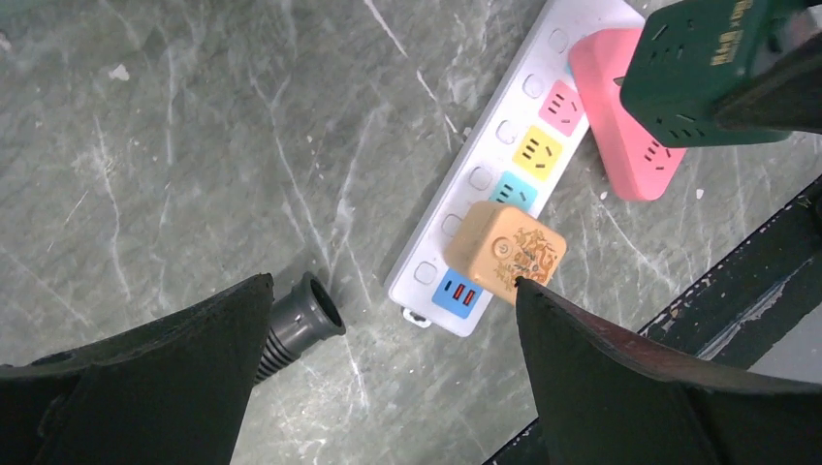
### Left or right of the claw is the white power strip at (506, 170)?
right

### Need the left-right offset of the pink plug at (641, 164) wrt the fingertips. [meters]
0.182 meters to the right

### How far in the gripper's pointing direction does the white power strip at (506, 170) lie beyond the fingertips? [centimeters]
16.6 centimeters

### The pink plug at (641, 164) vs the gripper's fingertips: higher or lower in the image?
higher

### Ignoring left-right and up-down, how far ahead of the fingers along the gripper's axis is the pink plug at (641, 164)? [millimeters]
165 millimeters

